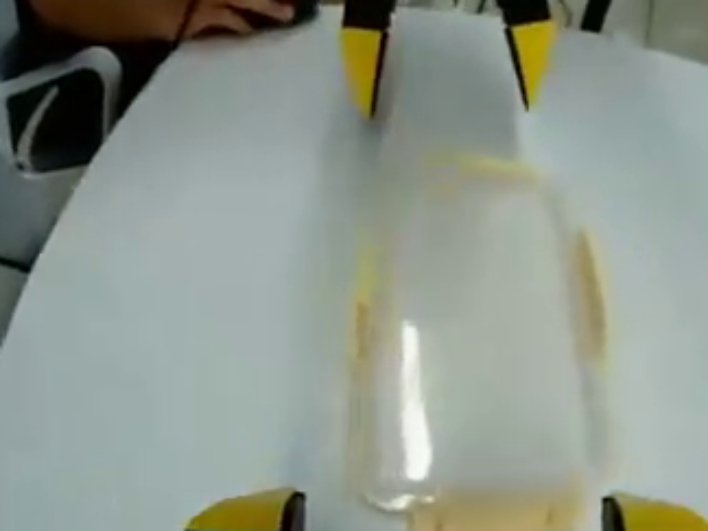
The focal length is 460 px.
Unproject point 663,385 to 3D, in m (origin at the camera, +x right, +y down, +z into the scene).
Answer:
(0.140, 0.055, 0.172)

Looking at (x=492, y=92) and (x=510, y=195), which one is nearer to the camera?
(x=510, y=195)

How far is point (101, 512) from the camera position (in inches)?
6.36

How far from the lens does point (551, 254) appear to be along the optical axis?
218 mm

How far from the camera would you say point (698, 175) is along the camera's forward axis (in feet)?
0.822

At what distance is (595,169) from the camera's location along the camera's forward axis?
25.4cm

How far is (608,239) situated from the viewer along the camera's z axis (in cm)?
22.2

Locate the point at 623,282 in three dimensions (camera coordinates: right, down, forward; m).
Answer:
(0.135, 0.008, 0.206)

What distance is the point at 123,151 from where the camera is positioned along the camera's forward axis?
0.967ft

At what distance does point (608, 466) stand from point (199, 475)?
0.169m

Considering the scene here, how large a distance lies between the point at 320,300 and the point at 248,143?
12.8 centimetres

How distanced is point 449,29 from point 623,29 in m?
2.494

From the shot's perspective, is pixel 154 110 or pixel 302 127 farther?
pixel 154 110

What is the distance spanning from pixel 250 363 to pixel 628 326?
17.7cm

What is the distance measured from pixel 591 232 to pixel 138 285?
9.54 inches

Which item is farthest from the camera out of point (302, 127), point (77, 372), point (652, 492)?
point (302, 127)

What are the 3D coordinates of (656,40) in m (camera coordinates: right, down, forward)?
(1.651, -1.354, 2.016)

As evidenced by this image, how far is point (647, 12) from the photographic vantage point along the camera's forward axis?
2238mm

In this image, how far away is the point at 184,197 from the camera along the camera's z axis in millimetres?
260

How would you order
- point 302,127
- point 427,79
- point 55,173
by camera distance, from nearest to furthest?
point 302,127 → point 427,79 → point 55,173

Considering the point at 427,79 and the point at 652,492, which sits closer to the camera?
the point at 652,492

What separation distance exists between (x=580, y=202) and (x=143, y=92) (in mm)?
339

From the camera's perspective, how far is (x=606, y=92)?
30.4 centimetres
